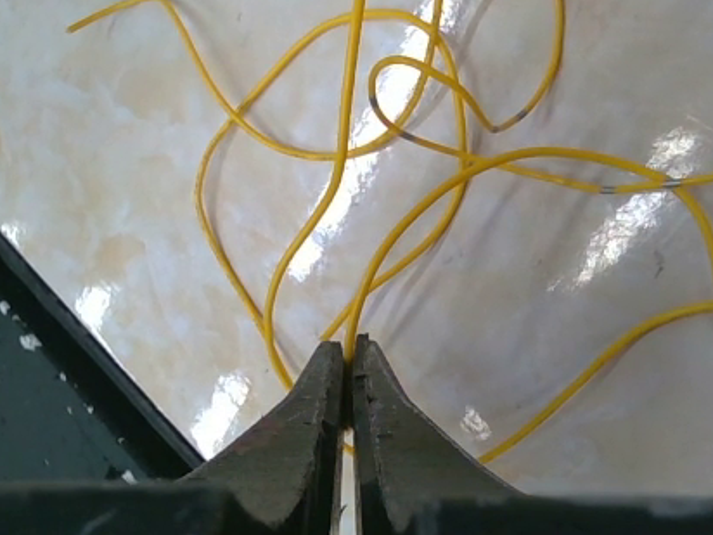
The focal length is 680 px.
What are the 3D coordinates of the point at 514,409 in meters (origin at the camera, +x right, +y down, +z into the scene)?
(0.037, 0.033, 0.157)

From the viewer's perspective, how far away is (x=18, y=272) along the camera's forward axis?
0.249m

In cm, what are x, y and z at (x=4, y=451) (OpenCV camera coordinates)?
(-13.1, 6.8, 25.3)

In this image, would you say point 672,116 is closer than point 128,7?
Yes

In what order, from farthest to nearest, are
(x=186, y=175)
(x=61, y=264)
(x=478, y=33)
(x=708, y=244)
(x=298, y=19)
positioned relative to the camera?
(x=61, y=264)
(x=186, y=175)
(x=298, y=19)
(x=478, y=33)
(x=708, y=244)

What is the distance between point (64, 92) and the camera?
8.92 inches

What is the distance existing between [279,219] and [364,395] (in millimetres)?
87

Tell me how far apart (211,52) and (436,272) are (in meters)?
0.092

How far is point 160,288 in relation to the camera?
212 millimetres

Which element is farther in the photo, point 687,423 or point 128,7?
point 128,7

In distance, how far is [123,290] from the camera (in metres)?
0.220

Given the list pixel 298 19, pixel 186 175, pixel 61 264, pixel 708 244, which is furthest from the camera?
pixel 61 264

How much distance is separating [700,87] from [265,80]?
108 millimetres

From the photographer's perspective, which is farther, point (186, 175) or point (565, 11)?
point (186, 175)

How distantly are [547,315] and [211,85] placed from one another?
113 millimetres

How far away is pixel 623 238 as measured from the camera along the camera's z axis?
142 millimetres

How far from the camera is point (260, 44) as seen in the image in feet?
0.607

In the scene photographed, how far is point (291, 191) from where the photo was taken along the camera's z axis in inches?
7.23

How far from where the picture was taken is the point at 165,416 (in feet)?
0.705

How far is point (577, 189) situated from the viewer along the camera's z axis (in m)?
0.146

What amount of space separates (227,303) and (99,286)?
0.055 meters

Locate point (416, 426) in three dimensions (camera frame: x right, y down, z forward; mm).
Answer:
(8, 22, 96)

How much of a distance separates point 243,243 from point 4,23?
0.131 m
